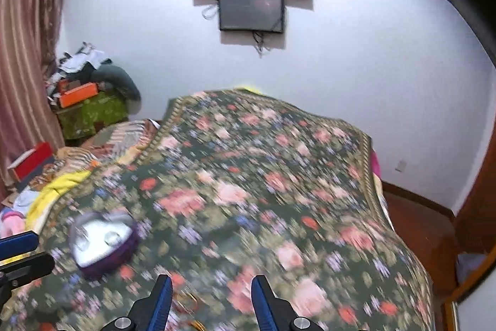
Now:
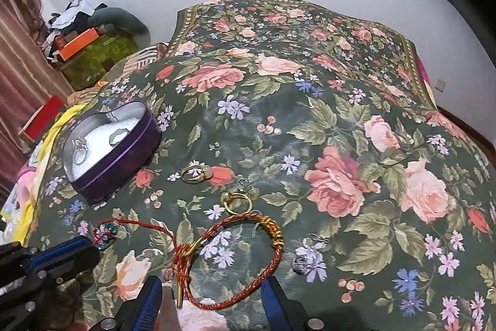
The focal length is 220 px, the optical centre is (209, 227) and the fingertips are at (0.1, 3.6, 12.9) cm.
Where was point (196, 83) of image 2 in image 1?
[169, 206]
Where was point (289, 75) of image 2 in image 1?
[235, 207]
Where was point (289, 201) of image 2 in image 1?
[216, 302]
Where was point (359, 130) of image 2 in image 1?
[272, 255]
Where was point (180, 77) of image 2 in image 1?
[159, 195]
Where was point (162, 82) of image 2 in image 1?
[145, 193]
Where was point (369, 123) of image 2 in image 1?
[282, 249]
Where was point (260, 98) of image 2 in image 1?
[209, 229]
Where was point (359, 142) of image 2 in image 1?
[270, 263]
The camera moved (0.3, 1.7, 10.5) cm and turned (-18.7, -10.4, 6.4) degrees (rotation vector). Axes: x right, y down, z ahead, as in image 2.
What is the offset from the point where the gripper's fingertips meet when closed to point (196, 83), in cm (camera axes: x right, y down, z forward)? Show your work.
Match in image 1: (169, 206)
Lens distortion: too large to triangulate
Depth by eye ~ 18.4 cm
Right of the camera ~ -1.2 cm
Down from the camera ~ -14.3 cm
Offset = (right, down, depth) - fingertips = (-1.2, -14.3, 18.4) - (0.1, 3.6, 12.9) = (-1.3, -17.9, 5.5) cm
Between the fingers? no
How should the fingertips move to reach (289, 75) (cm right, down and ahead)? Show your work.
Match in image 1: (235, 207)
Lens distortion: too large to triangulate
Depth by eye ~ 16.9 cm
Right of the camera ~ 8.0 cm
Down from the camera ~ -15.1 cm
Offset = (right, down, depth) - fingertips = (8.0, -15.1, 16.9) - (0.1, 3.6, 12.9) = (7.9, -18.7, 4.0) cm
Between the fingers? no
